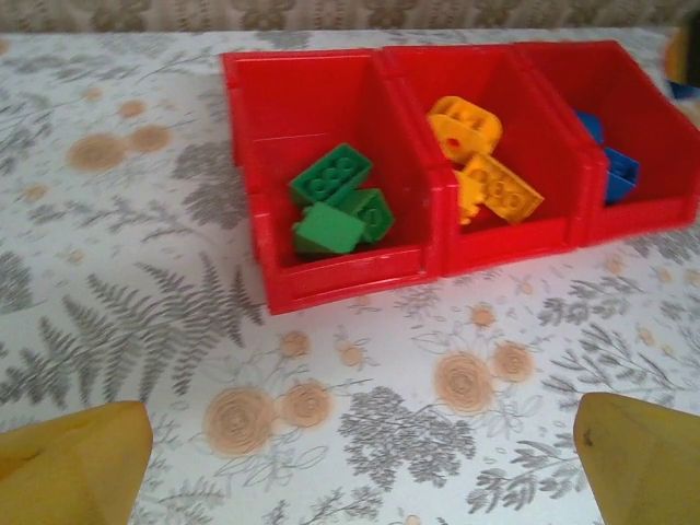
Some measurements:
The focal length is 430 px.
Should the robot shift its gripper right or left to make more space between the gripper and the green lego at pixel [341, 170]? Right.
Identify which of the floral cloth at pixel [409, 405] and the red tray at pixel [592, 77] is farther from the gripper's fingertips. The red tray.
For moving the green lego at pixel [341, 170] to the red tray at pixel [592, 77], state the direction in the image: up or down. Up.
Hey, if I nudge the gripper 8 inches forward, are the fingertips going to end up short of the green lego at pixel [341, 170]? Answer yes or no. Yes.
